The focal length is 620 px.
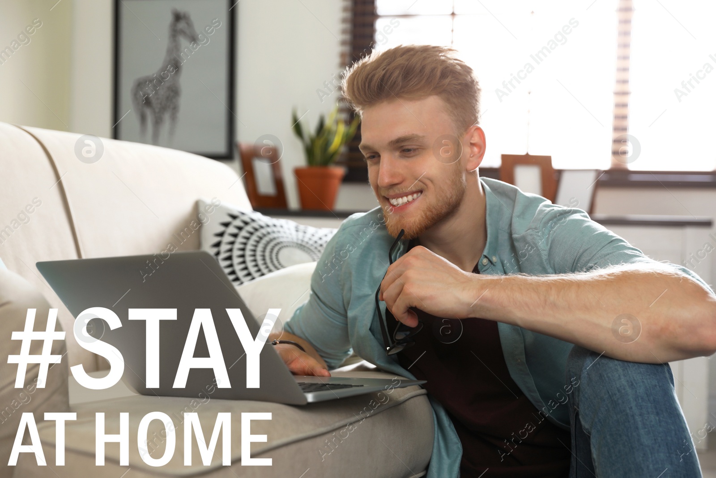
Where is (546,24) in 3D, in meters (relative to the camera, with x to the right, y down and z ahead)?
(0.77, -0.88, 2.54)

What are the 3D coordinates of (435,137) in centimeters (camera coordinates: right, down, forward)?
(15, -19, 119)

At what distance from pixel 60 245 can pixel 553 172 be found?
179 cm

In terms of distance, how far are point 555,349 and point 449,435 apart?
24 cm

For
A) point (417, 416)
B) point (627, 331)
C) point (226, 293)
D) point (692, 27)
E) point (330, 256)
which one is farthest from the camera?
point (692, 27)

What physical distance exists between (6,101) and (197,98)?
779mm

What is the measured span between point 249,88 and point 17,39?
1.00 m

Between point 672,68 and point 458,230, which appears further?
point 672,68

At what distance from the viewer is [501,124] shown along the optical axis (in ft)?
8.67

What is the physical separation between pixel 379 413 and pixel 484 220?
0.52 m

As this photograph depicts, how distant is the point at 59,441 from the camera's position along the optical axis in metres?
0.72

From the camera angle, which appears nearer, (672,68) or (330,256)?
(330,256)

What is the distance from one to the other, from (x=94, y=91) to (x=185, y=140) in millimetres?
544

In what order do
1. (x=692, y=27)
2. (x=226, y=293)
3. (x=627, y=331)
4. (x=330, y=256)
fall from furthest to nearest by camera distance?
(x=692, y=27) > (x=330, y=256) > (x=627, y=331) > (x=226, y=293)

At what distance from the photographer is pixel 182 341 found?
785 mm

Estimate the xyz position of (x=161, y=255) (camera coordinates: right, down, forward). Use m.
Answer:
(-0.20, 0.02, 0.64)

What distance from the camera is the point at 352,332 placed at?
116 cm

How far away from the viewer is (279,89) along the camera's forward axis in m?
2.82

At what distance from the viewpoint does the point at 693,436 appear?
2.03 meters

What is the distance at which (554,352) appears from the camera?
1.09 m

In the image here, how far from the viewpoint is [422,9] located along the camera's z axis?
2711 millimetres

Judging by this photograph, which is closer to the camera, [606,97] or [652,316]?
[652,316]

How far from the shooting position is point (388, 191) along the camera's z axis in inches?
46.8
